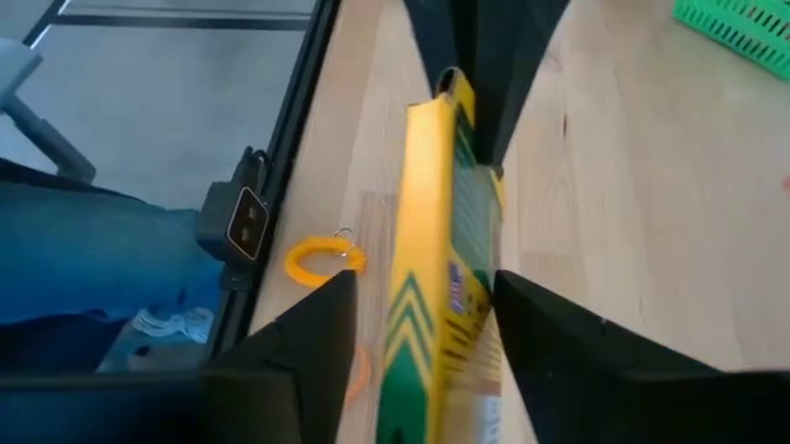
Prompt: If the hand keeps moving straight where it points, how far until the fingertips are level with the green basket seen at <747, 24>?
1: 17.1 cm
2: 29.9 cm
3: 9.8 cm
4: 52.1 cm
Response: 2

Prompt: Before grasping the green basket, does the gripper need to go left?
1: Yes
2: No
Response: 2

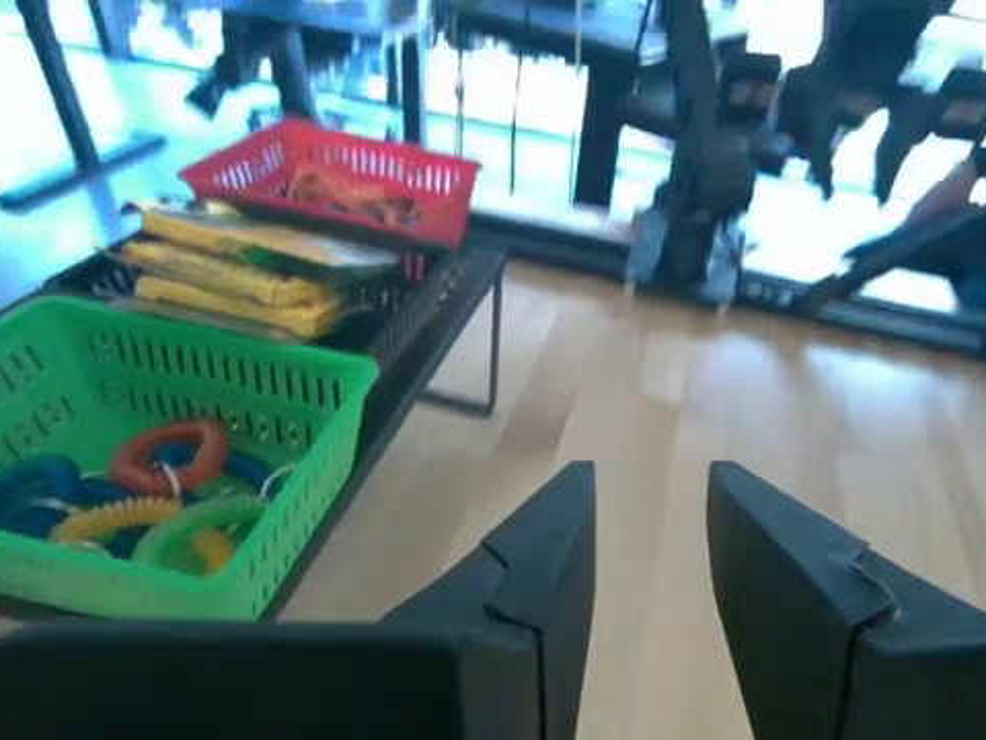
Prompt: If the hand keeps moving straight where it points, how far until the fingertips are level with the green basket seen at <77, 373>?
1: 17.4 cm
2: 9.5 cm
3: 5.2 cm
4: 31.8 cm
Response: 1

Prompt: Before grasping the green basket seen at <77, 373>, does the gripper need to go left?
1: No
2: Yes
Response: 2

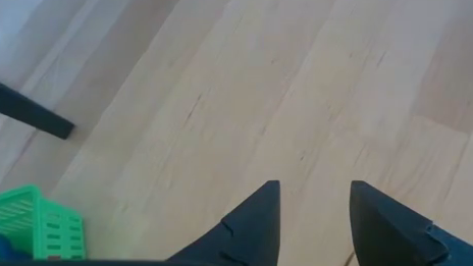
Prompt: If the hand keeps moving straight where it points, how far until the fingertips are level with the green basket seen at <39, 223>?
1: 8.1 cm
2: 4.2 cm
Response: 1

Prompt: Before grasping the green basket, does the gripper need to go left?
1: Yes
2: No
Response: 1

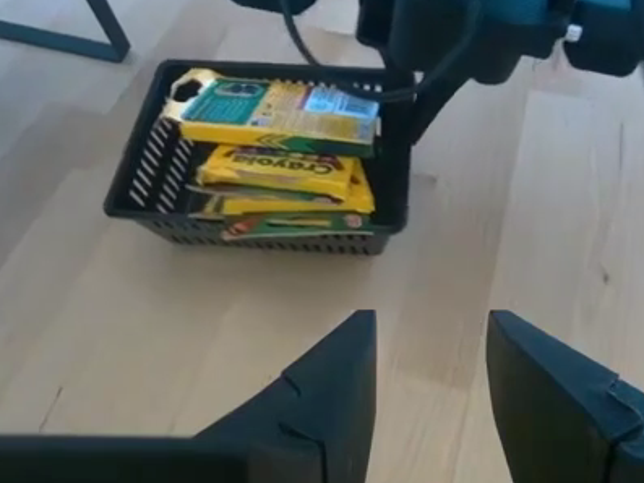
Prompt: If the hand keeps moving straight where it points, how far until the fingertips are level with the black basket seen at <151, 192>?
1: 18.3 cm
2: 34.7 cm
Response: 1

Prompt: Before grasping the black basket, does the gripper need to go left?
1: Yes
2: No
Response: 1

